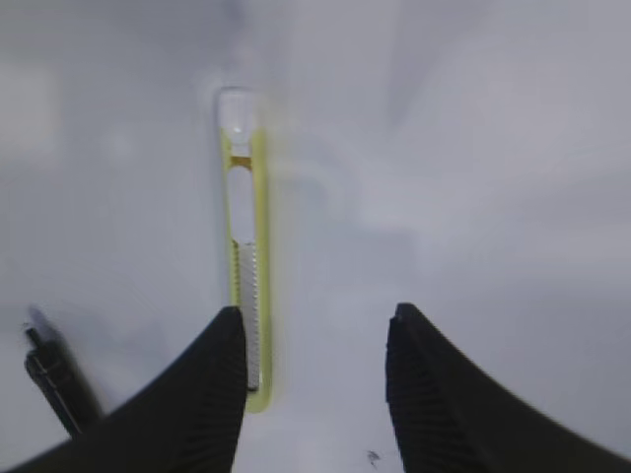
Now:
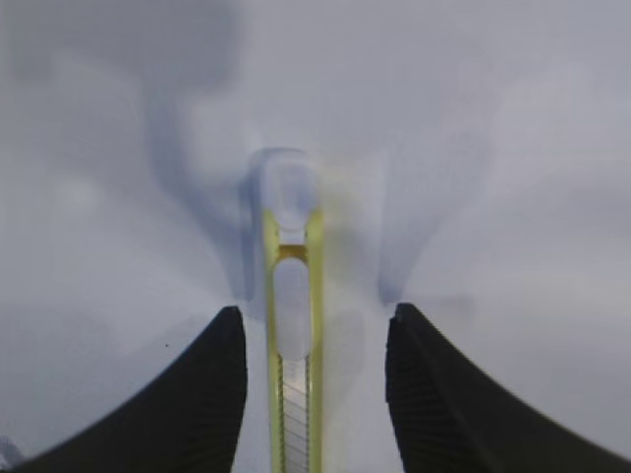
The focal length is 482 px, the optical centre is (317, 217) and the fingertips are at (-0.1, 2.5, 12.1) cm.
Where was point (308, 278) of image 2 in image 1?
[252, 182]
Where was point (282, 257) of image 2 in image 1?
[233, 165]
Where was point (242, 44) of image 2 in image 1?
out of view
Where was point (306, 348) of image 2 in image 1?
[253, 236]
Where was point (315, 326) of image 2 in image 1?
[261, 222]
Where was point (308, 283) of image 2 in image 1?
[252, 185]
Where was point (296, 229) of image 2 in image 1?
[243, 143]
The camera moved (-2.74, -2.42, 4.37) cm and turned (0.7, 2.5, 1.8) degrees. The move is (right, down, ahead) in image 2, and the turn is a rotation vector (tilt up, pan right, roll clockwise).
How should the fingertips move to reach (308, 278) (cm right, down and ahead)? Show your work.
Match in image 1: (252, 182)
Lens distortion: small
Without the rotation = (252, 182) rotated by (-0.7, -2.5, -1.8) degrees = (230, 190)
Disparity in y = 190 - 278 = -88 px
Pixels from centre = 190 - 217 = -27 px
Depth = (focal length × move down - pixels from centre × move ahead) / disparity = (482 × (-2.42) - (-27) × 4.37) / (-88) = (-1166.44 - (-117.99)) / (-88) = -1048.45 / (-88) = 11.9 cm
Right of the camera = (x - centre x) × depth / focal length = (308 - 317) × 11.9 / 482 = -0.2 cm
Down from the camera = (y - centre y) × depth / focal length = (278 - 217) × 11.9 / 482 = 1.5 cm
From the fingertips = (right, down, depth) - fingertips = (-0.2, 1.5, 11.9) - (-0.1, 2.5, 12.1) = (-0.1, -1.0, -0.2) cm
Between the fingers? maybe
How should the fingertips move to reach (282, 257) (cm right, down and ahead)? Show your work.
Match in image 1: (233, 165)
Lens distortion: small
Without the rotation = (233, 165) rotated by (-0.7, -2.5, -1.8) degrees = (210, 174)
Disparity in y = 174 - 257 = -83 px
Pixels from centre = 174 - 217 = -43 px
Depth = (focal length × move down - pixels from centre × move ahead) / disparity = (482 × (-2.42) - (-43) × 4.37) / (-83) = (-1166.44 - (-187.91)) / (-83) = -978.53 / (-83) = 11.8 cm
Right of the camera = (x - centre x) × depth / focal length = (282 - 317) × 11.8 / 482 = -0.9 cm
Down from the camera = (y - centre y) × depth / focal length = (257 - 217) × 11.8 / 482 = 1.0 cm
From the fingertips = (right, down, depth) - fingertips = (-0.9, 1.0, 11.8) - (-0.1, 2.5, 12.1) = (-0.8, -1.5, -0.3) cm
Between the fingers? maybe
